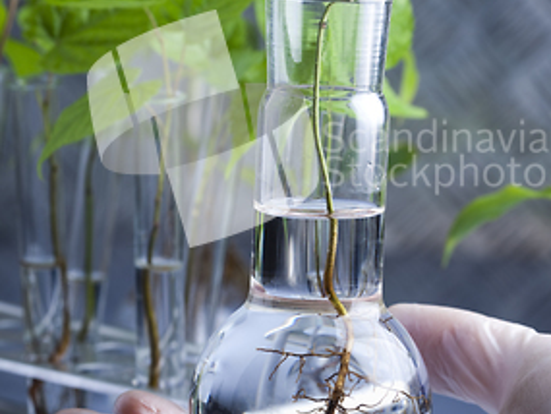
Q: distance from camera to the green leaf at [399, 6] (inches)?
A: The camera is 20.4 in from the green leaf at [399, 6].
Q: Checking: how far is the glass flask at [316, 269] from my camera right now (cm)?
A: That's 39.4 cm.
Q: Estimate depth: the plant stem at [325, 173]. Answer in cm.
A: Close to 37.9 cm.
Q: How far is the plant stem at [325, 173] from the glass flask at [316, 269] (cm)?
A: Somewhere around 3.4 cm.
